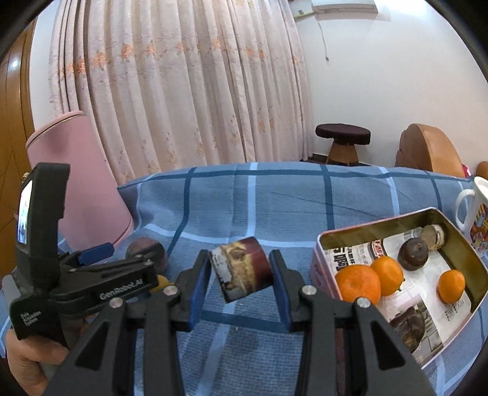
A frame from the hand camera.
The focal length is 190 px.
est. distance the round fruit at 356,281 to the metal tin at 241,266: 0.098 meters.
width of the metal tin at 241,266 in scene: 0.028 meters.
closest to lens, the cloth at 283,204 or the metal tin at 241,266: The metal tin.
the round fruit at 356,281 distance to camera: 0.118 meters.
